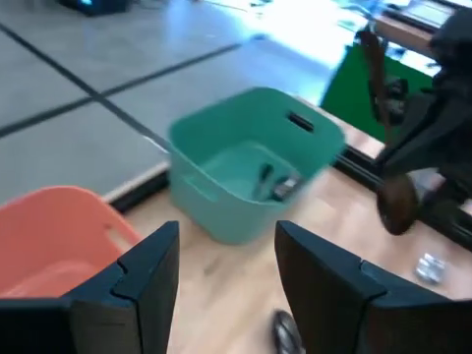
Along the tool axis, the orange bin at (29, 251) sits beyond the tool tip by 0.201 meters.
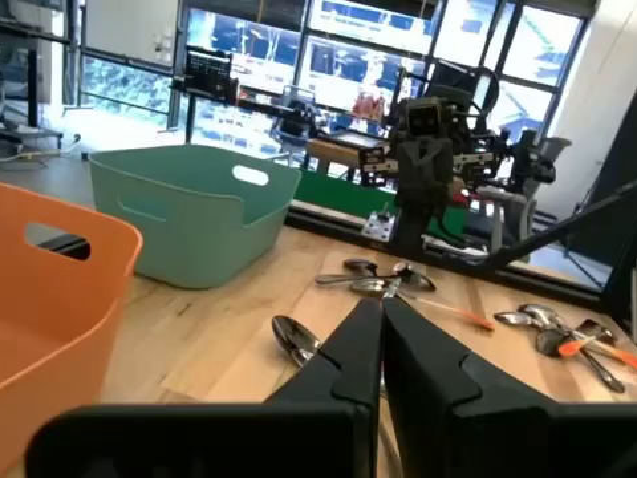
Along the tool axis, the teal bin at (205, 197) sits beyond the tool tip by 0.323 meters.
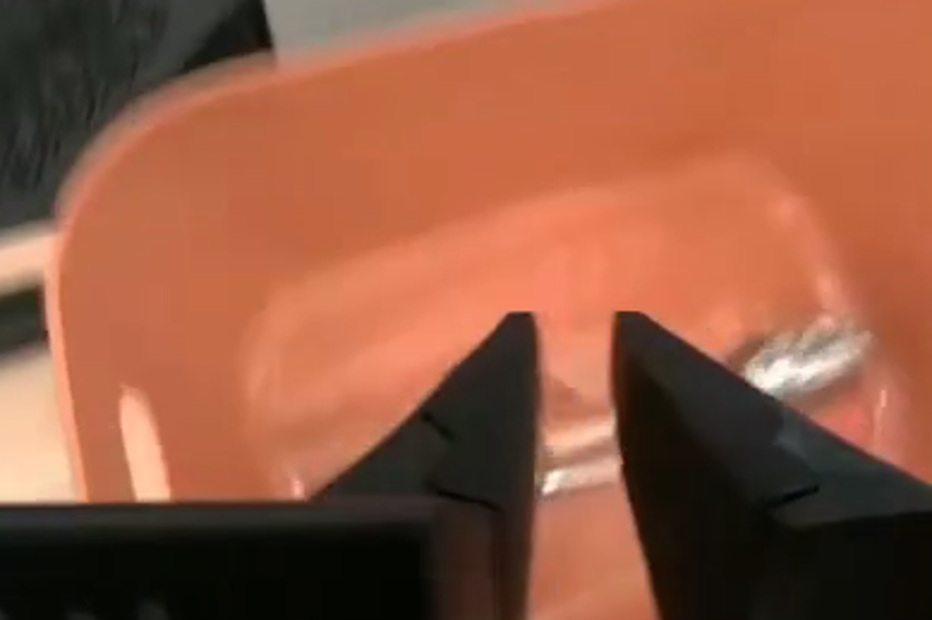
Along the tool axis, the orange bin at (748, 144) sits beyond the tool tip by 0.216 meters.
